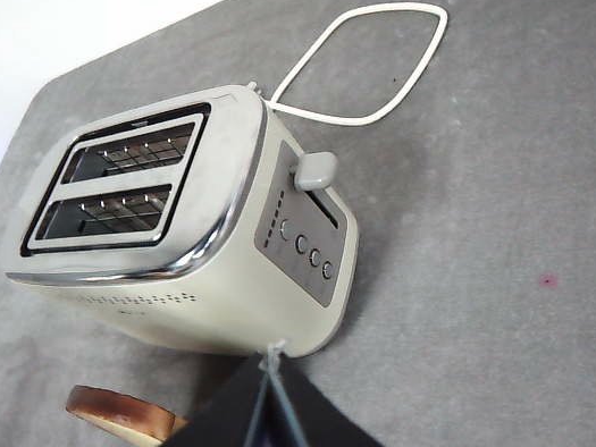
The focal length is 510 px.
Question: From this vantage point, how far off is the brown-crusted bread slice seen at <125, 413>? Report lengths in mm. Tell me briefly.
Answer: Looks like 343 millimetres.

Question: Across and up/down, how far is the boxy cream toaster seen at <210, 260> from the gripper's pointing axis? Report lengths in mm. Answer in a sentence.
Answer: Go 38 millimetres left and 35 millimetres down.

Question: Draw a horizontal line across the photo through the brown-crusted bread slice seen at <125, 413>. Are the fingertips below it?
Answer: No.

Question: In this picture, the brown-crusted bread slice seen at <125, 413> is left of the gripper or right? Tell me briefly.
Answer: Left.

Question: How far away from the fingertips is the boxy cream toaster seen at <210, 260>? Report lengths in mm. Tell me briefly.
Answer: 174 millimetres in a straight line.

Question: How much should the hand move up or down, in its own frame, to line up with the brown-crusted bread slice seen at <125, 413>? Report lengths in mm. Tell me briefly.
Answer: Target offset 145 millimetres down.

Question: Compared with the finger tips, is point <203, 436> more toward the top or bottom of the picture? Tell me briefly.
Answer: Point <203, 436> is nearer the bottom of the picture than the finger tips.

